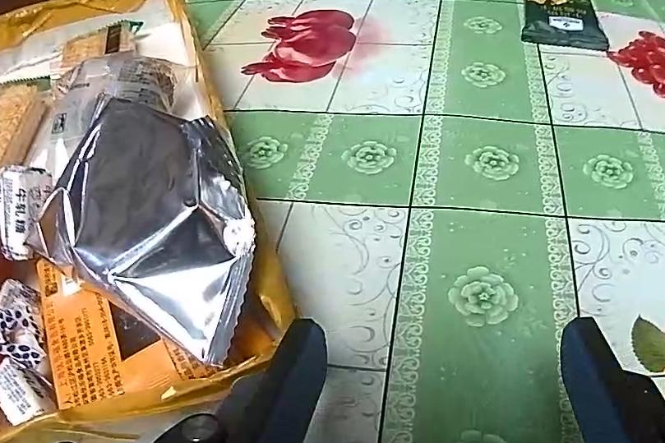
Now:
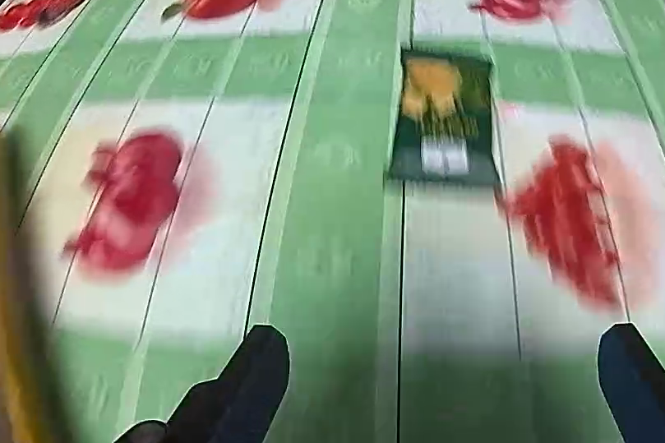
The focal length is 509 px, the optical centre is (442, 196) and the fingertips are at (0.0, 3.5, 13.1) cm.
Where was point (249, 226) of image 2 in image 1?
[418, 58]
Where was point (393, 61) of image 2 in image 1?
out of view
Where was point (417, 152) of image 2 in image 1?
[545, 22]
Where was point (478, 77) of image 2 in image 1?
out of view
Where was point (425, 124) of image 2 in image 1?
[548, 10]
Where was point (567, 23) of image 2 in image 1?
out of view
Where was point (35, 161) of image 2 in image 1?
[209, 26]
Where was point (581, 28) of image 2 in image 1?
out of view
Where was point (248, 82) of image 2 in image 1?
out of view
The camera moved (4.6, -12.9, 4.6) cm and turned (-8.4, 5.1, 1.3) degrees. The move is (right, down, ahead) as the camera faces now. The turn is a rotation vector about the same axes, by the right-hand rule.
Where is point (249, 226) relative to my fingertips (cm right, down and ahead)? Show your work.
In image 1: (418, 58)
Lens distortion: small
Without the rotation = (418, 58) rotated by (8.4, -5.1, -1.3) degrees = (365, -27)
Disparity in y = -27 − 226 = -253 px
Pixels from centre = -27 − 196 = -223 px
Depth = (focal length × move down − pixels from centre × move ahead) ÷ disparity = (509 × (-12.9) − (-223) × 4.6) ÷ (-253) = (-6566.1 − (-1025.8)) ÷ (-253) = -5540.3 ÷ (-253) = 21.9 cm
Right of the camera ≈ -8.7 cm
Down from the camera ≈ 1.4 cm
Offset = (right, down, depth) − fingertips = (-8.7, 1.4, 21.9) − (0.0, 3.5, 13.1) = (-8.7, -2.1, 8.8) cm
Would the fingertips close on that exact spot? no
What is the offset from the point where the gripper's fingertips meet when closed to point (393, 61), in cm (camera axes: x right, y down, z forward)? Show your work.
In image 1: out of view, so can't triangulate
Estimated depth ≈ 28.3 cm
Right of the camera ≈ -2.8 cm
Down from the camera ≈ -7.7 cm
Offset = (right, down, depth) − fingertips = (-2.8, -7.7, 28.3) − (0.0, 3.5, 13.1) = (-2.8, -11.2, 15.2) cm
Would the fingertips close on that exact spot? no
